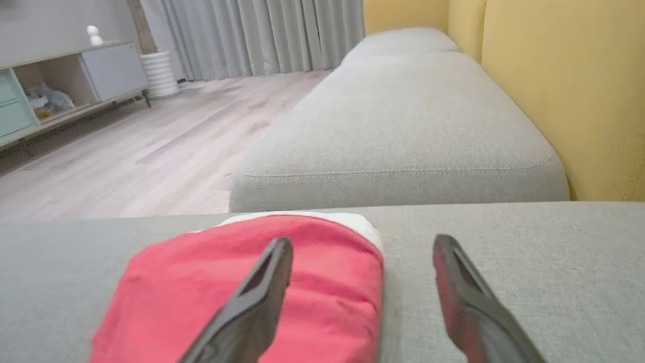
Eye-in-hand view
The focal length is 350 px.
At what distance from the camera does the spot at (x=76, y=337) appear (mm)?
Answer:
I'd say 242 millimetres.
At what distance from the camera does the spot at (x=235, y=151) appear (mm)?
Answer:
I'd say 1757 millimetres.
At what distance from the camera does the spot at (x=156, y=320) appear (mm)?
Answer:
I'd say 191 millimetres.
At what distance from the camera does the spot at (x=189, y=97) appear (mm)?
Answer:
I'd say 3169 millimetres.
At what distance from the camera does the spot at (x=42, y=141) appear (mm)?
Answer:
I'd say 2472 millimetres.
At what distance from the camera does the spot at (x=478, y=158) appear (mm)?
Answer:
I'd say 512 millimetres.
